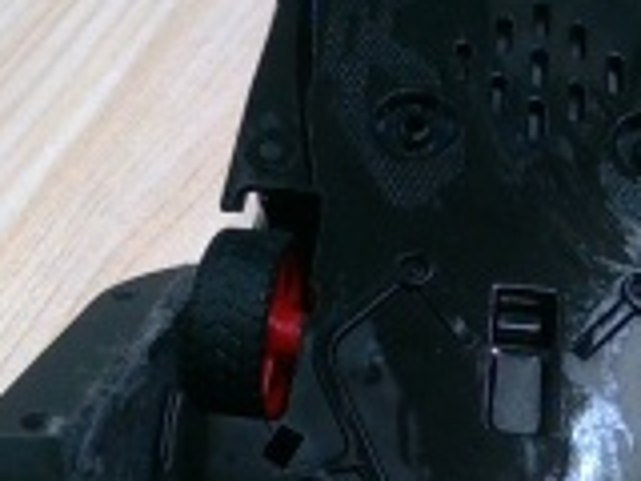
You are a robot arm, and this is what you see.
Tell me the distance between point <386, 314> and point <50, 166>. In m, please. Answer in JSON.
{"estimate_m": 0.098}
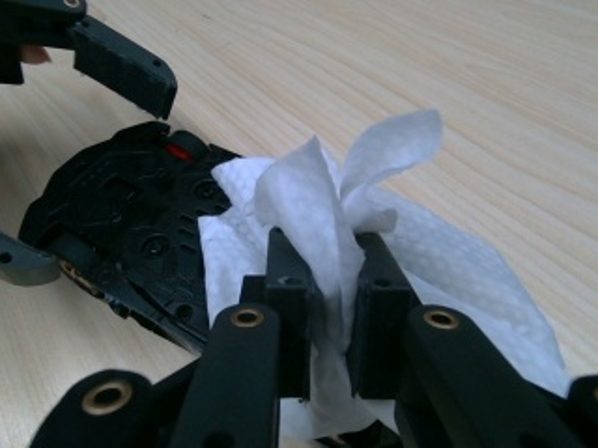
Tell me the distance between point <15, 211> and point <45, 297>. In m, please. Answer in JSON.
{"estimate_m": 0.056}
